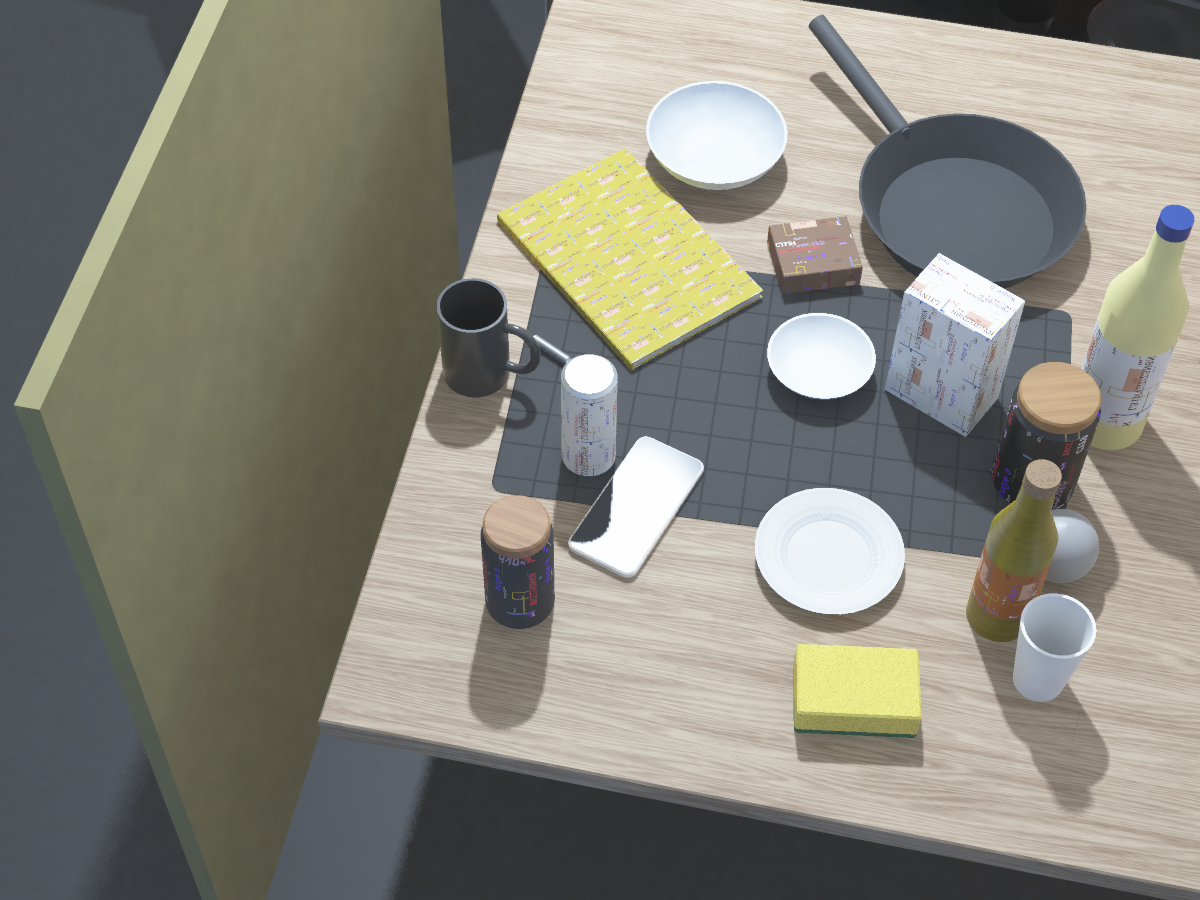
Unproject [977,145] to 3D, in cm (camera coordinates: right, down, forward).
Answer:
(41.4, -33.4, 223.2)

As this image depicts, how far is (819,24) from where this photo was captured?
226.1 cm

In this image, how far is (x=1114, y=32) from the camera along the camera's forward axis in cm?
296.8

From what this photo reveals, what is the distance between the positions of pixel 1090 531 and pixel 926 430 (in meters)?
0.214

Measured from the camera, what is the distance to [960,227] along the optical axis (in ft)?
7.153

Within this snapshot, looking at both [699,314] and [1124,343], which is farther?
[699,314]

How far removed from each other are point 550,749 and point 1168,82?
3.580 ft

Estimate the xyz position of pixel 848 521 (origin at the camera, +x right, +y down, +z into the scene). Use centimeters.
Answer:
(23.9, 6.9, 195.7)

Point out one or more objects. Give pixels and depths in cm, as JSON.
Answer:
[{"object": "box", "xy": [814, 255], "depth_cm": 212.2}]

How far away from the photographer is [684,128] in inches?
88.73

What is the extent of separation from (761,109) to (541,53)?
0.274 meters

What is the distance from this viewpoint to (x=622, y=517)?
195.5 cm

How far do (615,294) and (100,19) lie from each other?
61.51 inches

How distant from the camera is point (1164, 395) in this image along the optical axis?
6.749 ft

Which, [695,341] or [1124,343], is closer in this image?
[1124,343]

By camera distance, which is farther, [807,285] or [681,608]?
[807,285]

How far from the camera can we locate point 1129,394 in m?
1.941

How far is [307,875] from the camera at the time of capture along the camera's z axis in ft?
8.075
